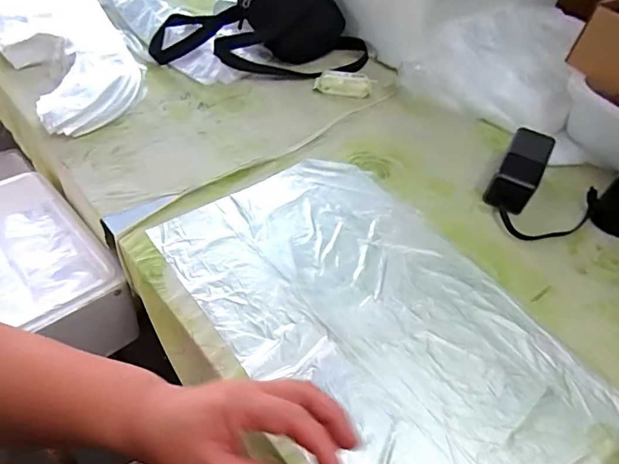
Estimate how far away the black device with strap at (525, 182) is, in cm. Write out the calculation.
Edge pixels: (511, 140), (582, 226)
Actual size ~ 14.8 cm
Apparent size = sqrt((582 - 511)**2 + (226 - 140)**2) = 112 px
Focal length ~ 460 px
Distance from the camera = focal length * actual size / apparent size = 460 * 14.8 / 112 = 60.8 cm
